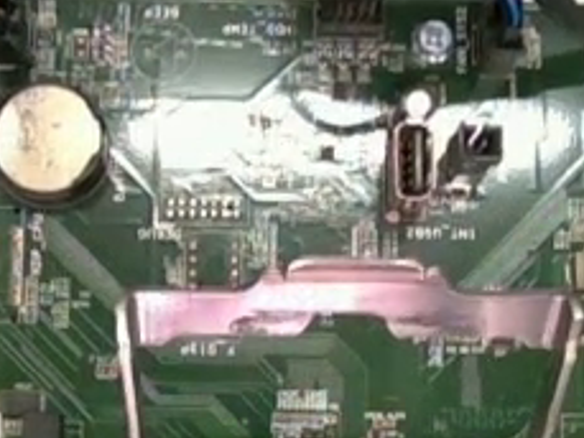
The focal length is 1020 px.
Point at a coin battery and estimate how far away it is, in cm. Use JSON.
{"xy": [47, 138], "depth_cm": 18.1}
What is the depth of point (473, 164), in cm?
18.2
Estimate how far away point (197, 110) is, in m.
0.19
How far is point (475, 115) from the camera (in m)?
0.19
